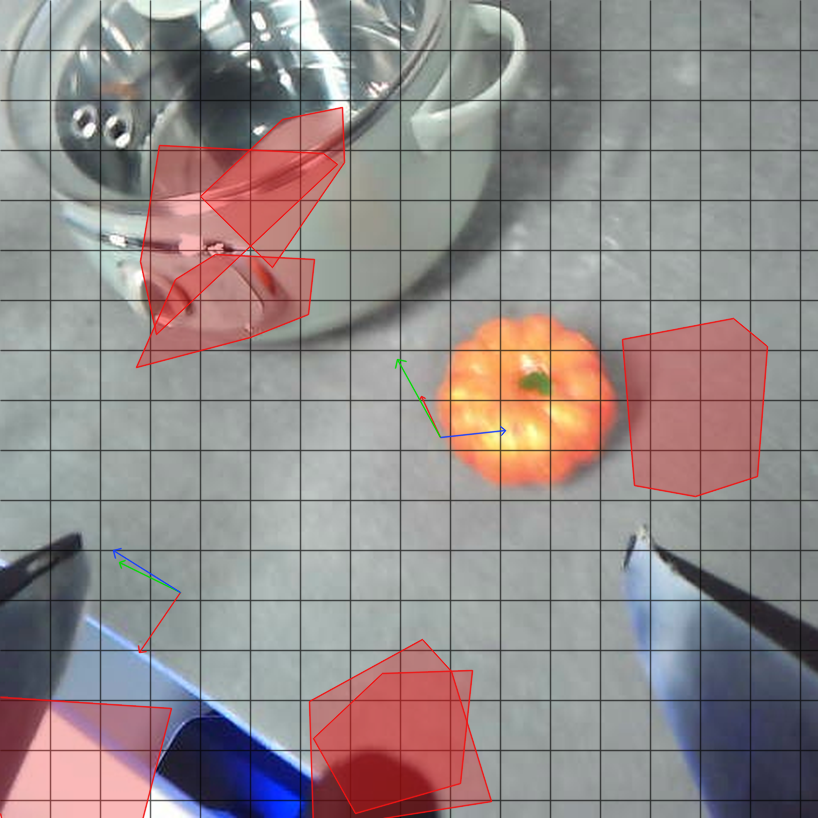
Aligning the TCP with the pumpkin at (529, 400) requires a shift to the right.
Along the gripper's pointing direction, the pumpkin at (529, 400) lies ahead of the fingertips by 21.2 cm.
